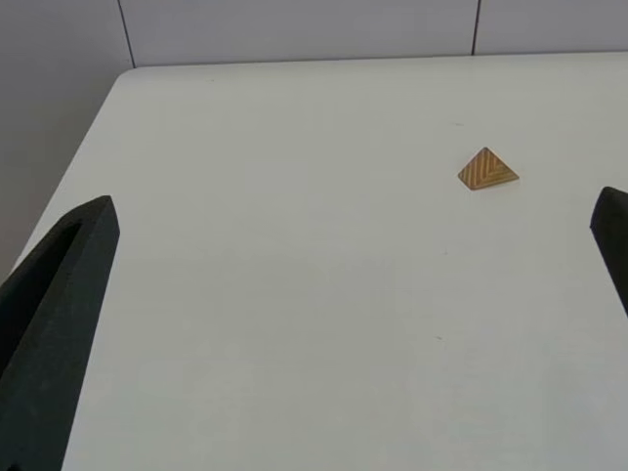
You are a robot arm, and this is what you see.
the depth at point 473,321? 422 millimeters.
How far off is point 510,319 from whoever took this picture? 422 millimeters.
Between point 272,369 and point 473,321, what's the distance? 138 millimeters.
point 297,212 or point 375,300 nearer to camera Point 375,300.
In this photo, does point 272,369 lie less than 700 millimeters from the point the shot was taken from? True or false? True.
What distance is point 267,316 from the camera at? 433 millimeters.
